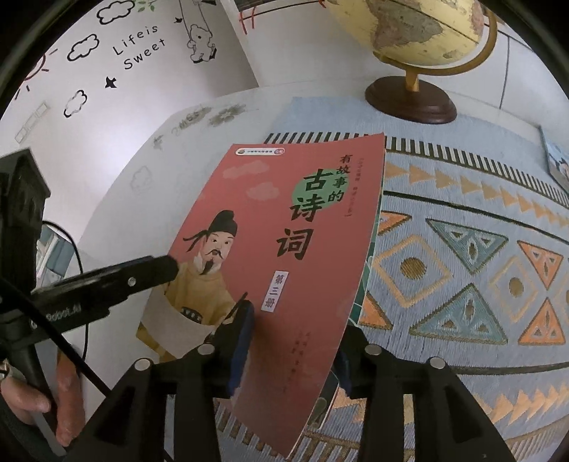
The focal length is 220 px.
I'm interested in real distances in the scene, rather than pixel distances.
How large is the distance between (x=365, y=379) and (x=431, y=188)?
6.57 inches

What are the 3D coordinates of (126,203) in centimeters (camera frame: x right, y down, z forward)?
(-28.4, -8.4, 30.3)

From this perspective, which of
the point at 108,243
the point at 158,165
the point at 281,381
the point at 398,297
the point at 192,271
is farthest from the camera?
the point at 158,165

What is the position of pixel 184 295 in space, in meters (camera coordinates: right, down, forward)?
(-0.080, 0.034, 0.154)

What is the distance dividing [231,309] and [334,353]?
7.6cm

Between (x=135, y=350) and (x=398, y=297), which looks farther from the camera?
(x=135, y=350)

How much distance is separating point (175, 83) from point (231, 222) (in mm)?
1697

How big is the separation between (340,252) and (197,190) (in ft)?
0.65

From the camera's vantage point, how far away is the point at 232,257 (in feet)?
0.51

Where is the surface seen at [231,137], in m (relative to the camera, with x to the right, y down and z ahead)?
(-0.081, -0.165, 0.280)

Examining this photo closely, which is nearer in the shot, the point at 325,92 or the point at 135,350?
the point at 135,350

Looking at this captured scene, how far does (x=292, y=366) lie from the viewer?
98 mm

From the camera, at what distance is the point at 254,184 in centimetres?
18.6

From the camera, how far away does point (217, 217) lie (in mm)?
181

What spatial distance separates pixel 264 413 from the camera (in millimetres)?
93

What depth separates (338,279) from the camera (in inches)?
4.33

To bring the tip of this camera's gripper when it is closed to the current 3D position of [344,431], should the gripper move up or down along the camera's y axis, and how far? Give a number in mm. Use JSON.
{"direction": "down", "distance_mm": 74}

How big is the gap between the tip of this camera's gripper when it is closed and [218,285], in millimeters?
55

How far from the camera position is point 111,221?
0.30 m

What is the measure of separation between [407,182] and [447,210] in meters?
0.04

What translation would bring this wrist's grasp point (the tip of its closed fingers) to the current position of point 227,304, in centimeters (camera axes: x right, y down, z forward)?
(-4.2, -0.1, 1.2)

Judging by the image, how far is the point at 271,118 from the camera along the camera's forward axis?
0.906 feet

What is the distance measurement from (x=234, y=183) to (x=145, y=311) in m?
0.14

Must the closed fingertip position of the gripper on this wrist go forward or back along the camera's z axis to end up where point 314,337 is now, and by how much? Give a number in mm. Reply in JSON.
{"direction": "back", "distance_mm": 29}

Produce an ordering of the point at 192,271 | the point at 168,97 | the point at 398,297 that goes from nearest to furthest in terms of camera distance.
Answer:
the point at 398,297 → the point at 192,271 → the point at 168,97

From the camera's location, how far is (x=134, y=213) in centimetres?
27.4

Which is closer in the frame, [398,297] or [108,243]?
[398,297]
